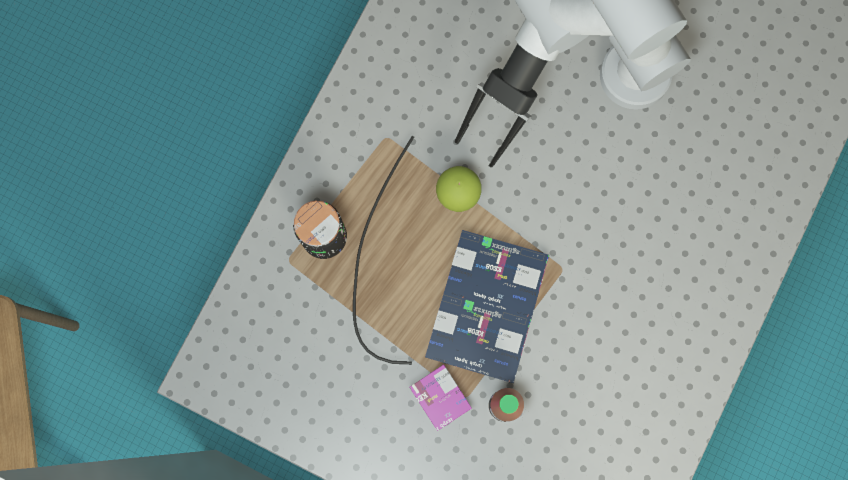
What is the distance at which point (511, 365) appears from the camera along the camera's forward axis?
1.90 meters

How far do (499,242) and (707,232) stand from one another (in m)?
0.37

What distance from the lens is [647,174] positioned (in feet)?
6.46

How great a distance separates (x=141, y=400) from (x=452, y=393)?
1.21 metres

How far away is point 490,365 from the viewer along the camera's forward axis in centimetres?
190.1

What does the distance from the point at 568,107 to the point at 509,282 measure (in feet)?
1.11

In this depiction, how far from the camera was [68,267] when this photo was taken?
2862mm

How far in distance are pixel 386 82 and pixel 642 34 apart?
0.60 metres

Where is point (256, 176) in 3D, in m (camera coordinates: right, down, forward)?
(-0.440, -0.167, 2.898)

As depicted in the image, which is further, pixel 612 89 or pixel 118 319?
pixel 118 319

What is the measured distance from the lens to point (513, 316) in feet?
6.28

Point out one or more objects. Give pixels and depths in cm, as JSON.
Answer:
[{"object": "book", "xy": [487, 306], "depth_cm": 191.8}, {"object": "jar", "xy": [320, 229], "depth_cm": 181.7}]

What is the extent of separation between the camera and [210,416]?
6.250 feet

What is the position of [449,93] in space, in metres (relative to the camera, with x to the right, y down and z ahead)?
(0.046, -0.265, 1.998)

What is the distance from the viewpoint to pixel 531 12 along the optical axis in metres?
1.72

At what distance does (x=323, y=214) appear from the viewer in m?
1.82

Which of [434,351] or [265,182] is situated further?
[265,182]
